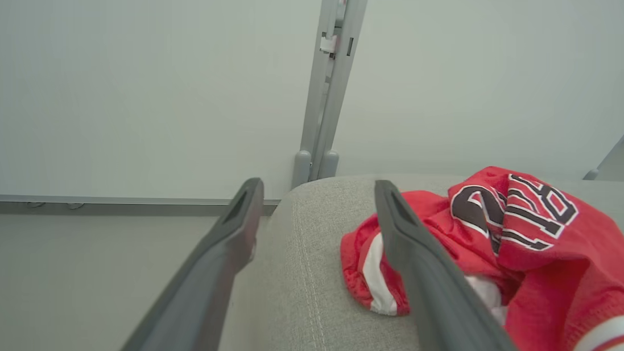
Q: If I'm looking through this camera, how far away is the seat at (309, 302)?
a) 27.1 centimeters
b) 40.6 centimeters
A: a) 27.1 centimeters
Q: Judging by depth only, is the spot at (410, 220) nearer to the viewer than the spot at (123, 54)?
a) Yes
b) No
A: a) Yes
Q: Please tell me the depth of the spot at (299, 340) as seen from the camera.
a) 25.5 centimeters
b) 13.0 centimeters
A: a) 25.5 centimeters
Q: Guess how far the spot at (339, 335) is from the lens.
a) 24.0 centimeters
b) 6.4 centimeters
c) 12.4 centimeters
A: a) 24.0 centimeters
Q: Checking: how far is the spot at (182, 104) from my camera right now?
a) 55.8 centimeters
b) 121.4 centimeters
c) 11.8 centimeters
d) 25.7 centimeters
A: a) 55.8 centimeters
